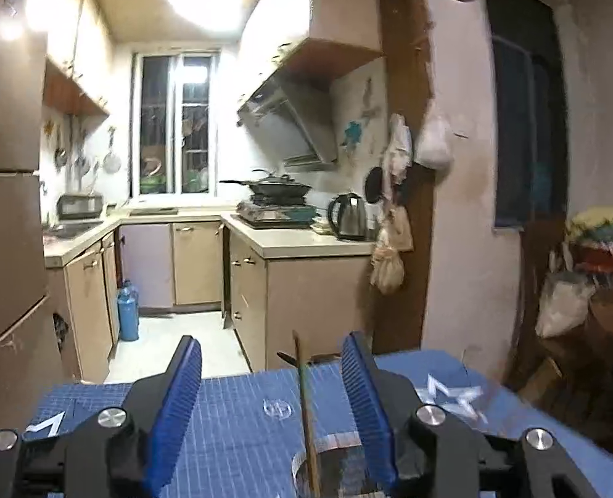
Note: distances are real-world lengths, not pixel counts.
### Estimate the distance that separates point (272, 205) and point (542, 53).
approximately 6.0 ft

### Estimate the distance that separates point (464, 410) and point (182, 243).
approximately 8.3 ft

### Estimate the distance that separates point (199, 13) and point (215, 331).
approximately 7.8 ft

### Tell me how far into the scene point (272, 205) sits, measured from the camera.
approximately 6.9 ft

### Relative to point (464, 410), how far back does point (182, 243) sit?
approximately 7.3 ft

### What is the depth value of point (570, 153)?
approximately 6.0 ft

